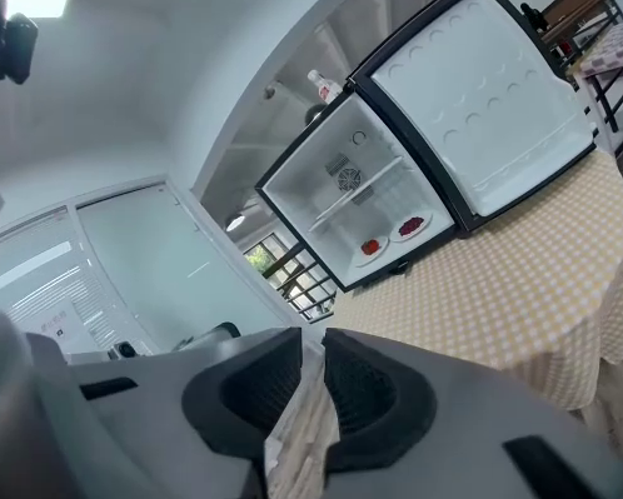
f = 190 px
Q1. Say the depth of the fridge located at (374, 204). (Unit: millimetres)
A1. About 675 mm from the camera.

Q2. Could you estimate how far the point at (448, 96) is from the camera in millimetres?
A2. The point at (448, 96) sits about 255 mm away.

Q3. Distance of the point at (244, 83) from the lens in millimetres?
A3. The depth is 1122 mm.

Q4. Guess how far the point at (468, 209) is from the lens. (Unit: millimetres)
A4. About 356 mm.

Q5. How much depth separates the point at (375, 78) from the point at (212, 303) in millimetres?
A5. Approximately 1155 mm.

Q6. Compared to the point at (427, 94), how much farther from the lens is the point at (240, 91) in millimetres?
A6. Roughly 893 mm.

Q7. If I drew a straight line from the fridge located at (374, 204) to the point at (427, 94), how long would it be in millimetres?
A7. I'd say 426 mm.

